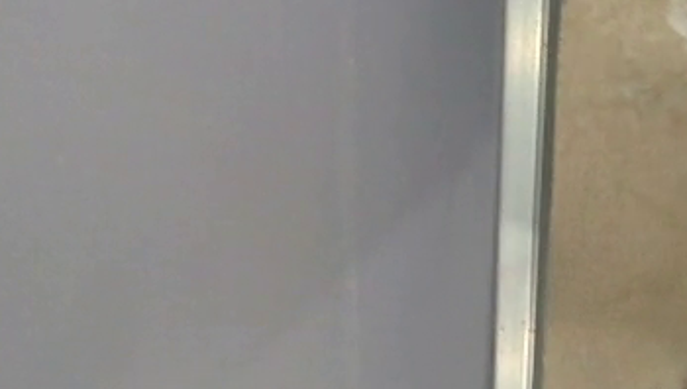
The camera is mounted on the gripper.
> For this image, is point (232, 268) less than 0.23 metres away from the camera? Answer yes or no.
Yes
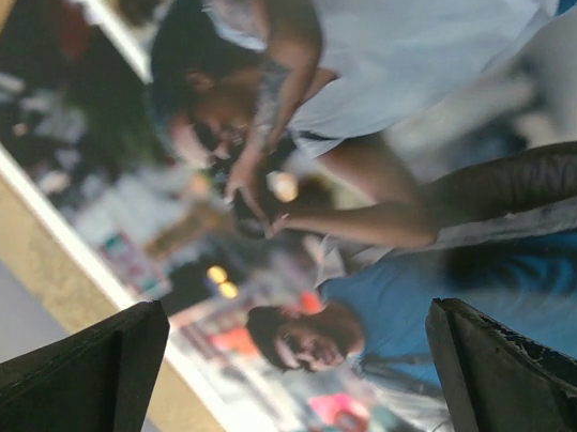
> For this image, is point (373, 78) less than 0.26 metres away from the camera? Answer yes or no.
Yes
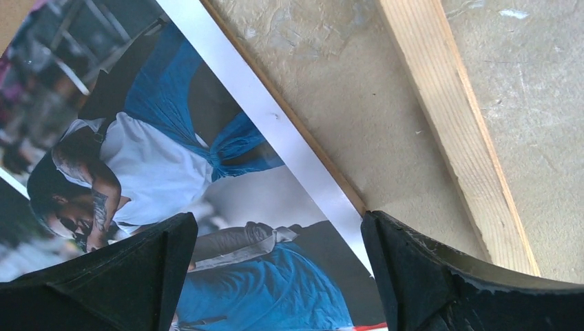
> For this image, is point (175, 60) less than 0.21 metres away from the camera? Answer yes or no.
Yes
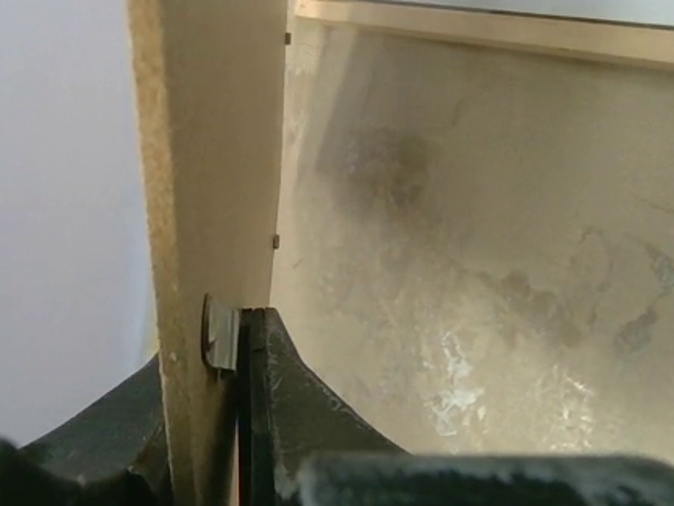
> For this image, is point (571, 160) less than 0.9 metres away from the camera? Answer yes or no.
Yes
